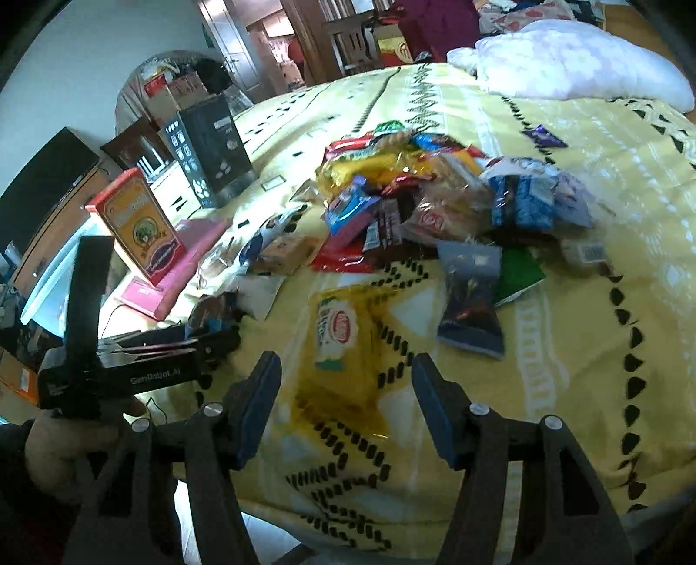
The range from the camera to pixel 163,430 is 0.062 meters.
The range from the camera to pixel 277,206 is 0.351 meters.
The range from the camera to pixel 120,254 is 0.251 meters.
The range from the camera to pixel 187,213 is 0.447 meters.
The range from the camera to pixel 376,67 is 1.405 meters.
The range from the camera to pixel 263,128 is 0.690 meters.
